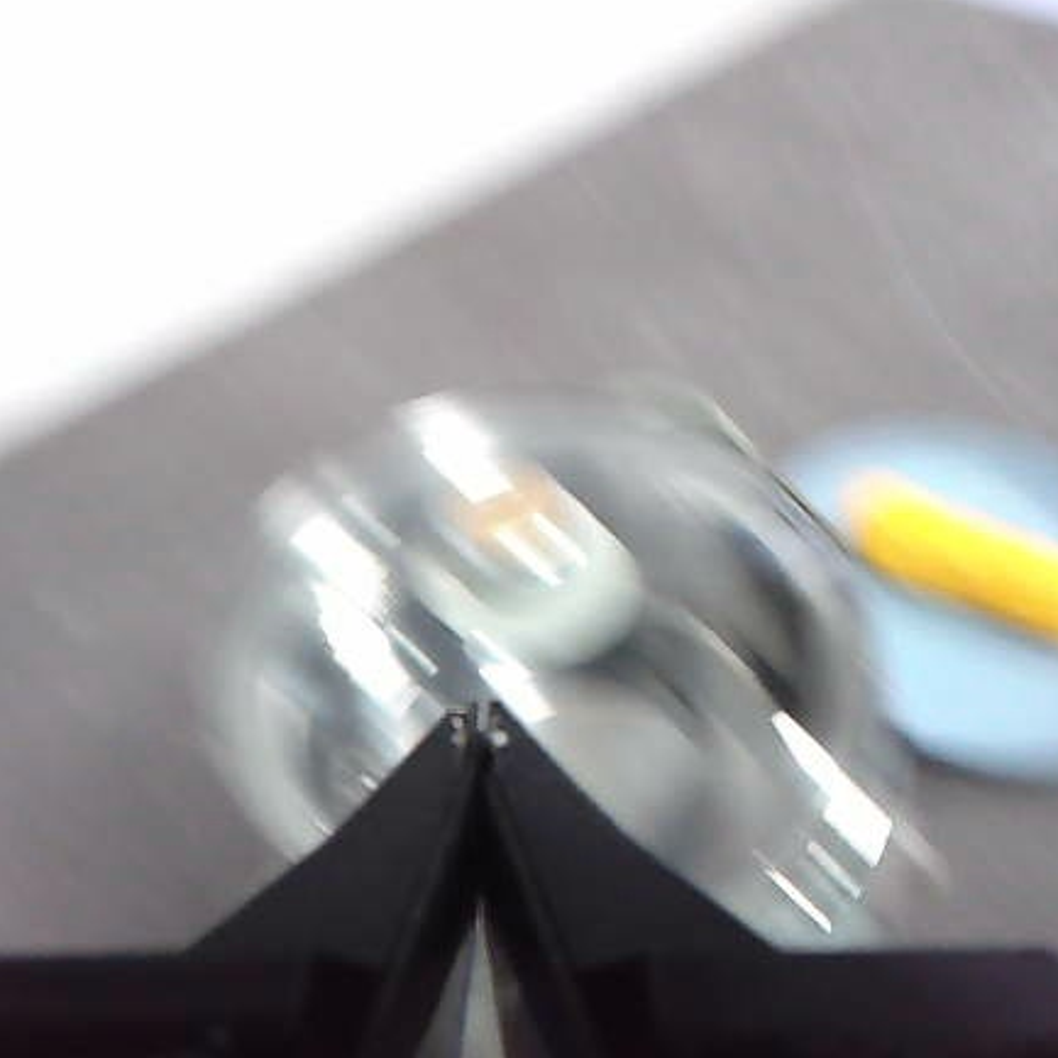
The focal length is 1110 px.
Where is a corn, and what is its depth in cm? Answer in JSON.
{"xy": [951, 550], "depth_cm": 52.9}
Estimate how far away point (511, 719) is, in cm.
12.8
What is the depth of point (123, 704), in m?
0.595
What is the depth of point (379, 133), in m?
0.870
